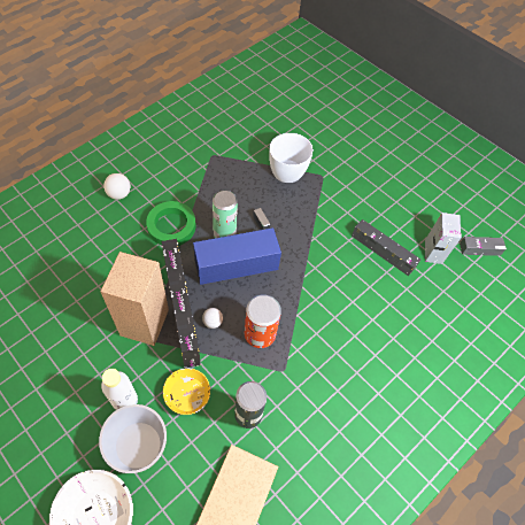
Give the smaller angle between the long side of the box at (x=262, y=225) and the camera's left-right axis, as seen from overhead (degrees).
64°.
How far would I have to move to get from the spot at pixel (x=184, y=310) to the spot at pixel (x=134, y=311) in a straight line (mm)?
108mm.
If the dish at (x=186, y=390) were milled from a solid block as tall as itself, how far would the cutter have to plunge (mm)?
20mm.
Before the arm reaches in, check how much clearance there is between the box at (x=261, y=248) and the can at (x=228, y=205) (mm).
27mm.
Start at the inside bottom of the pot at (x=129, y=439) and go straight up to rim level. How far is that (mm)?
63mm.
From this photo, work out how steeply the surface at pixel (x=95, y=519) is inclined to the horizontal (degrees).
0°.
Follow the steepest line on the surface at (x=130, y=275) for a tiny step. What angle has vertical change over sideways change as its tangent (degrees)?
0°.
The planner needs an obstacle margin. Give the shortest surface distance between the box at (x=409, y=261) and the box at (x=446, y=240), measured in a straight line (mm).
31mm.
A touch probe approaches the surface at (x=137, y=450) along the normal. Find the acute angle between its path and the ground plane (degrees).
90°.
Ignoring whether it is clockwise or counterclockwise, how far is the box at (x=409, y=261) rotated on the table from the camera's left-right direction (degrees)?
41°.
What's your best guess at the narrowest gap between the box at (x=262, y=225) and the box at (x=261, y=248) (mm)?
38mm.
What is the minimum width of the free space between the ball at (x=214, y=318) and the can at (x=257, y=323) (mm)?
49mm.
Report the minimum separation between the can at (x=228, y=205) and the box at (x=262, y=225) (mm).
56mm.
